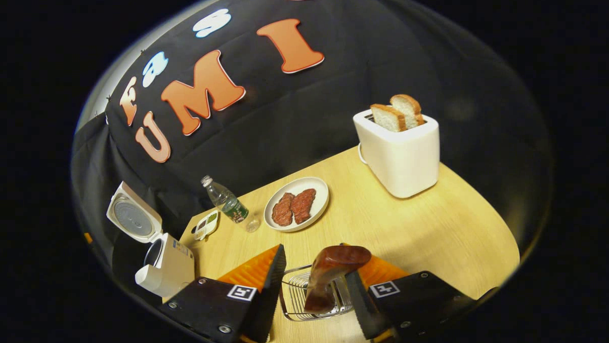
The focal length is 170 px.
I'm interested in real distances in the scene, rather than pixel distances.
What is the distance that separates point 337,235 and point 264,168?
0.52 m

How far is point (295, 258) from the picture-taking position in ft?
0.99

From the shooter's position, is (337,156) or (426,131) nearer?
(426,131)

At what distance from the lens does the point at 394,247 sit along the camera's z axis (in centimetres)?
22.2

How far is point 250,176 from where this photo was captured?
2.465 feet

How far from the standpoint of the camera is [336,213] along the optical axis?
0.37 meters

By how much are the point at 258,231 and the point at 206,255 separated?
0.839 feet

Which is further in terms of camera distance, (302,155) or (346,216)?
(302,155)

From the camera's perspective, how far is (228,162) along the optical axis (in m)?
0.70

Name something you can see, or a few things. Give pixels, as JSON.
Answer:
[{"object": "wire chopstick holder", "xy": [299, 293]}, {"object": "wooden spoon", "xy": [332, 277]}]

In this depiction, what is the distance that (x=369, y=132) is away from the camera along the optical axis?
29.5 centimetres

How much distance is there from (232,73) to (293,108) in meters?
0.30

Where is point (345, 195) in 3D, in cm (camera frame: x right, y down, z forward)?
(10.5, 6.9, 40.2)

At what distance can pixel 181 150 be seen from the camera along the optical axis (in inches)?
25.12

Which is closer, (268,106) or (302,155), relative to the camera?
(268,106)

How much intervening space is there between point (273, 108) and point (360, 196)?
18.37 inches

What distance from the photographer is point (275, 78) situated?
1.641ft

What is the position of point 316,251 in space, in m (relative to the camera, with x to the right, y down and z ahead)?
(0.025, 0.185, 0.297)
